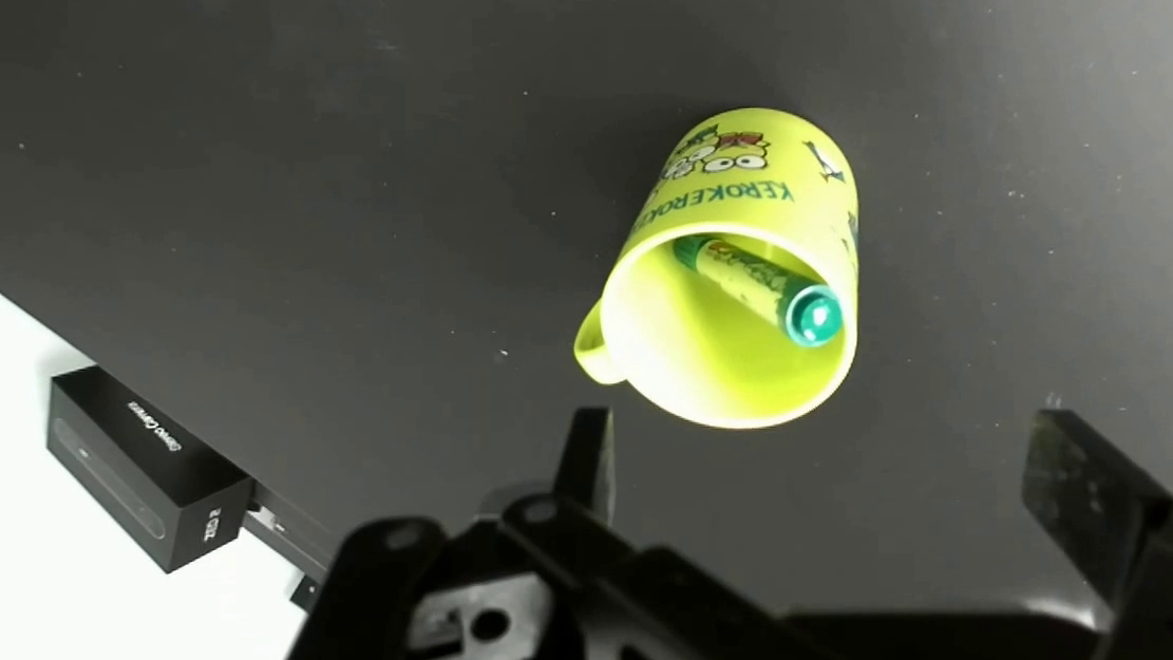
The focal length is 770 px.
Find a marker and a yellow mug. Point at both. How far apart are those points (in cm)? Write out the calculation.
Marker: at (751, 282), depth: about 26.3 cm
Yellow mug: at (738, 189), depth: about 25.4 cm
Gap in the image plane: about 3.0 cm
Depth gap = 26.3 - 25.4 = 0.9 cm
Distance = sqrt(gap in the image plane^2 + depth gap^2) = sqrt(3.0^2 + 0.9^2) = 3.1 cm
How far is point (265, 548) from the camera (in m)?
0.922
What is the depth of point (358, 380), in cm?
46.0
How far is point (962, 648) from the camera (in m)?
0.090
